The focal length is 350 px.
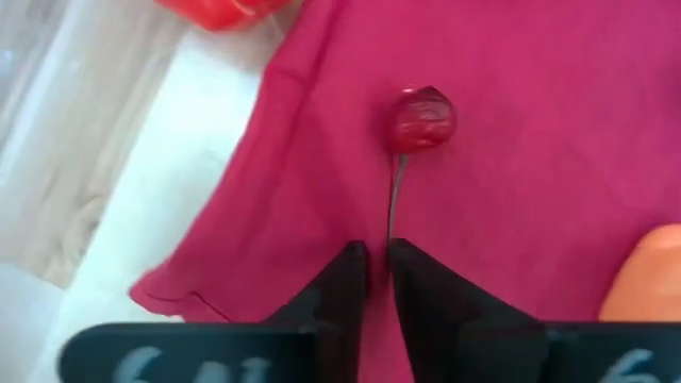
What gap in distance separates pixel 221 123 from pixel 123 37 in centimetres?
4.9

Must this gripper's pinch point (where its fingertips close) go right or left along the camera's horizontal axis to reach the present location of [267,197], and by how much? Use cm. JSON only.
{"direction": "left", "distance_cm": 3.7}

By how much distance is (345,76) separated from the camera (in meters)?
0.120

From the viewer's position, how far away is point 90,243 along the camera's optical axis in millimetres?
128

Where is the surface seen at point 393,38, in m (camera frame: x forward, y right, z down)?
(0.122, 0.017, -0.055)

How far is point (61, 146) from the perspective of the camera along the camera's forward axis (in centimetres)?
12.8

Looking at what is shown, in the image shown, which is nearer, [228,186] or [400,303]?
[400,303]

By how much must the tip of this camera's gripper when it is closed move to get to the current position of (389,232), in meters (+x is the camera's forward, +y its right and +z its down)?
(0.010, 0.006, -0.006)

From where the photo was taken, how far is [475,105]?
0.123 m

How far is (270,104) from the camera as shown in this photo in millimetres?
119

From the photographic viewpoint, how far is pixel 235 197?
118 mm

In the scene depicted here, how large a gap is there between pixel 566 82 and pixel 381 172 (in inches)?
2.96

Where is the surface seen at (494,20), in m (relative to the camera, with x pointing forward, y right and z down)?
(0.123, 0.054, -0.063)

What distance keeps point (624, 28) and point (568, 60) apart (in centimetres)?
2.3

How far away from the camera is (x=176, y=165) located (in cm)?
12.8

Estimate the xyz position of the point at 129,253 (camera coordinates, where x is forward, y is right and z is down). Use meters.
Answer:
(0.128, -0.081, 0.022)

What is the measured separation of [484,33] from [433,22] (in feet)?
0.062

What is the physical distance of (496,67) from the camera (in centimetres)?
12.3

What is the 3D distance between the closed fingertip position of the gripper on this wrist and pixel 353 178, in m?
0.027

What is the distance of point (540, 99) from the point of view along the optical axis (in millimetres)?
123

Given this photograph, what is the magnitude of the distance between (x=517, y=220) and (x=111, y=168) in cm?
15.1

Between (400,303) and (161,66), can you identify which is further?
(161,66)

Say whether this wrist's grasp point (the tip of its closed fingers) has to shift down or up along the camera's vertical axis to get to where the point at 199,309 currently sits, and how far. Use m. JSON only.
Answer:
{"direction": "down", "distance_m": 0.020}

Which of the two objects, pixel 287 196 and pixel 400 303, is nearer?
pixel 400 303
